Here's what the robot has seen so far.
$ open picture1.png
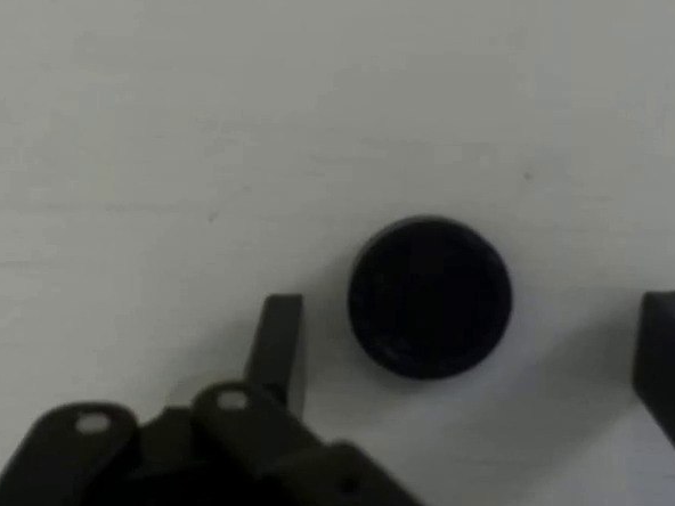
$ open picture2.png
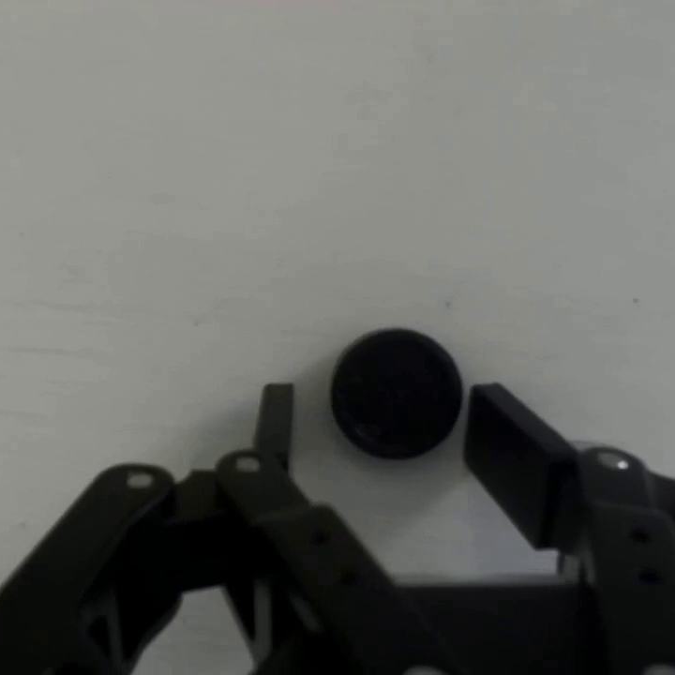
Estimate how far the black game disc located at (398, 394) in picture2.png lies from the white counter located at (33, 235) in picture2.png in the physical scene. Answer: 0.096 metres.
